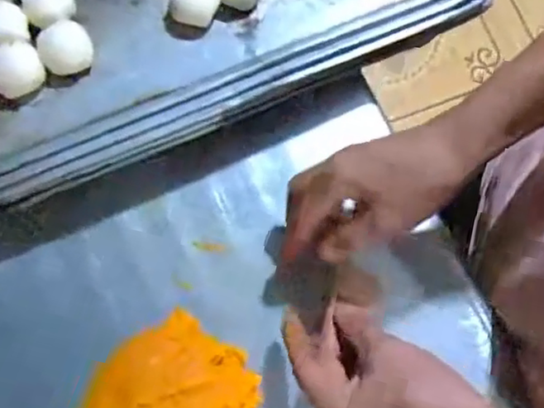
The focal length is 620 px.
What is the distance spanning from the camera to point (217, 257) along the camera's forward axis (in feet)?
1.829

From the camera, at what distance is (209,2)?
47.6 cm

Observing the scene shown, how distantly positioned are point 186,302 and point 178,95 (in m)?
0.188

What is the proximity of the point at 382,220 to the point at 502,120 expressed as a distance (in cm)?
10.1

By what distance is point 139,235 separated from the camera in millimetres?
550

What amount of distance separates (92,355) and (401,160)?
0.314 meters

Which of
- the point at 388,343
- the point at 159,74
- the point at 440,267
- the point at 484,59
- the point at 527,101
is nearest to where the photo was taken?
the point at 527,101

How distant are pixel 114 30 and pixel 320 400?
32.4 cm

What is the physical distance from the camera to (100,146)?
1.587 ft

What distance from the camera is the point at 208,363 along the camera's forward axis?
0.482 meters

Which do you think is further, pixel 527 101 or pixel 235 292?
pixel 235 292

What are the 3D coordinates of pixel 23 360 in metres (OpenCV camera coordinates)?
(-0.206, 0.129, 0.531)

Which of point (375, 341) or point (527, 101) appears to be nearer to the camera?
point (527, 101)

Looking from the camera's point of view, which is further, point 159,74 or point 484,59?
point 484,59

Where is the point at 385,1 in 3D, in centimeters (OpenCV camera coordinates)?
(9.4, -16.8, 49.8)

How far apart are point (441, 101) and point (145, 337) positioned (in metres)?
1.089

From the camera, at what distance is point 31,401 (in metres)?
0.524

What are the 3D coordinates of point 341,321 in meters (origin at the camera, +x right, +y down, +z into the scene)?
(0.052, 0.087, 0.466)

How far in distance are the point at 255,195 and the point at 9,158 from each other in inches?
7.77

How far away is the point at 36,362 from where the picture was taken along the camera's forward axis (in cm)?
53.2

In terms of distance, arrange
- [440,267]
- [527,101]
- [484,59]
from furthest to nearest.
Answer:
[484,59], [440,267], [527,101]

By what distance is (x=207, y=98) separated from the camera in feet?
1.596

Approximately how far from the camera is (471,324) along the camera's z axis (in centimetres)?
51.9
